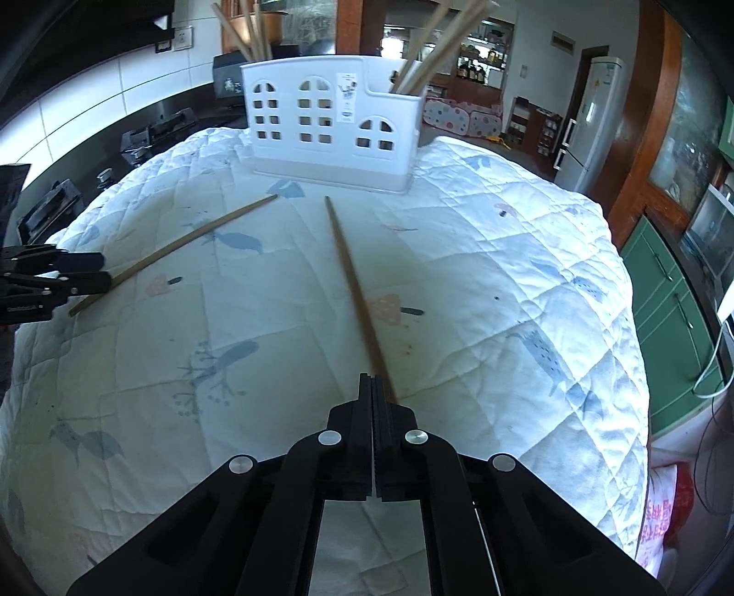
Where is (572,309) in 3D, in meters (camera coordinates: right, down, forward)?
(0.170, -0.002, 0.188)

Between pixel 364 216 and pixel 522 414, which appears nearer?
pixel 522 414

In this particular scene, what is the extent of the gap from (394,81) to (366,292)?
19.7 centimetres

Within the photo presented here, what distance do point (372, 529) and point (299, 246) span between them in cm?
19.5

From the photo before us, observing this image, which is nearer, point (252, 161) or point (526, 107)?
point (252, 161)

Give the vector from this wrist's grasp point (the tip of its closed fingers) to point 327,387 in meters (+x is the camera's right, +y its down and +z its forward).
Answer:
(-0.021, 0.003, 0.014)

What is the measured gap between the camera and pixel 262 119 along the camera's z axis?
243 mm

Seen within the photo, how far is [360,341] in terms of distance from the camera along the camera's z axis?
16.3 centimetres

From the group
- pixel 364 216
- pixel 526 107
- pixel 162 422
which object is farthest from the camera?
pixel 526 107

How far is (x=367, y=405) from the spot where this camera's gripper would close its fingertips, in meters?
0.038

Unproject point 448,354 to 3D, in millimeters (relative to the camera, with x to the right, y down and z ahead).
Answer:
(48, 25, 160)

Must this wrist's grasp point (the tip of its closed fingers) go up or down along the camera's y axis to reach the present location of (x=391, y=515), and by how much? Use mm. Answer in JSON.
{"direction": "down", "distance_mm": 57}

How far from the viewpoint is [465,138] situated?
9.881 feet

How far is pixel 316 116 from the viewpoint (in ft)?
0.738

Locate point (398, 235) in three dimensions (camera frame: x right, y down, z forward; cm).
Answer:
(2.8, -6.4, 22.9)

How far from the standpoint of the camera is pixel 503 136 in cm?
313.6

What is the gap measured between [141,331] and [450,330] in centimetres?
21.3

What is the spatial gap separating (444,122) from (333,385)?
13.269ft

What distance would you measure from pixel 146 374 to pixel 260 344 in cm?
8.2

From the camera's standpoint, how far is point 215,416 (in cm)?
12.7

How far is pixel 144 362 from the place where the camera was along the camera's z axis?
140 mm

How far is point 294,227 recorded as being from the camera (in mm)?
229

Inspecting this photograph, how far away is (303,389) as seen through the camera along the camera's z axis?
142mm

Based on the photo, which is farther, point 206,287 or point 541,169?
point 541,169

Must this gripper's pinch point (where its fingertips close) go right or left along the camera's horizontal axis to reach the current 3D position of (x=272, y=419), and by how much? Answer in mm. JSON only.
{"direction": "left", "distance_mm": 48}

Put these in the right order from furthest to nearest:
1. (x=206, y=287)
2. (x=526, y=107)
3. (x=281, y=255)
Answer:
1. (x=526, y=107)
2. (x=281, y=255)
3. (x=206, y=287)

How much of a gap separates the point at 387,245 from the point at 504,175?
0.796ft
